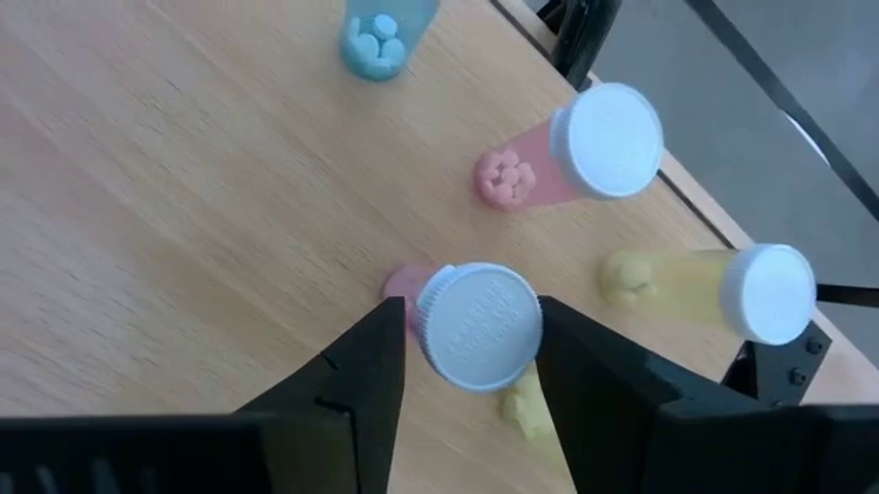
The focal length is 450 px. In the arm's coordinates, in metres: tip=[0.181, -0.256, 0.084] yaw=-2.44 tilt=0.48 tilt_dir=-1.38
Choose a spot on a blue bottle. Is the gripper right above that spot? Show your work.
Blue bottle: at (378, 33)
Where the gripper would land: (479, 319)
Gap right in the picture ≈ -0.022 m
Gap up in the picture ≈ 0.085 m
Picture right, in the arm's axes = (cos(yaw), sin(yaw)) = (cos(-2.44), sin(-2.44)) = (-0.764, -0.645)
Picture up, in the arm's axes = (-sin(yaw), cos(yaw)) = (0.645, -0.764)
Move = gap right * picture right + gap up * picture up = -0.022 * (-0.764, -0.645) + 0.085 * (0.645, -0.764) = (0.072, -0.051) m
Target = tip + move = (0.181, -0.256) + (0.072, -0.051) = (0.253, -0.307) m
Length of the move = sqrt(0.072^2 + (-0.051)^2) = 0.088 m
Lined up (within 0.02 m)? 0.088 >= 0.02, so no
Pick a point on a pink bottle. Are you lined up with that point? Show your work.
Pink bottle: at (473, 325)
Where the gripper would land: (479, 319)
Gap right in the picture ≈ -0.007 m
Gap up in the picture ≈ 0.001 m
Picture right, in the arm's axes = (cos(yaw), sin(yaw)) = (cos(-2.44), sin(-2.44)) = (-0.764, -0.645)
Picture up, in the arm's axes = (-sin(yaw), cos(yaw)) = (0.645, -0.764)
Move = gap right * picture right + gap up * picture up = -0.007 * (-0.764, -0.645) + 0.001 * (0.645, -0.764) = (0.006, 0.004) m
Target = tip + move = (0.181, -0.256) + (0.006, 0.004) = (0.187, -0.252) m
Length of the move = sqrt(0.006^2 + 0.004^2) = 0.007 m
Lined up (within 0.02 m)? 0.007 < 0.02, so yes
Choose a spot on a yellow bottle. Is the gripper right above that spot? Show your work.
Yellow bottle: at (714, 291)
Where the gripper would land: (479, 319)
Gap right in the picture ≈ 0.065 m
Gap up in the picture ≈ 0.006 m
Picture right, in the arm's axes = (cos(yaw), sin(yaw)) = (cos(-2.44), sin(-2.44)) = (-0.764, -0.645)
Picture up, in the arm's axes = (-sin(yaw), cos(yaw)) = (0.645, -0.764)
Move = gap right * picture right + gap up * picture up = 0.065 * (-0.764, -0.645) + 0.006 * (0.645, -0.764) = (-0.046, -0.047) m
Target = tip + move = (0.181, -0.256) + (-0.046, -0.047) = (0.135, -0.303) m
Length of the move = sqrt((-0.046)^2 + (-0.047)^2) = 0.066 m
Lined up (within 0.02 m)? 0.066 >= 0.02, so no
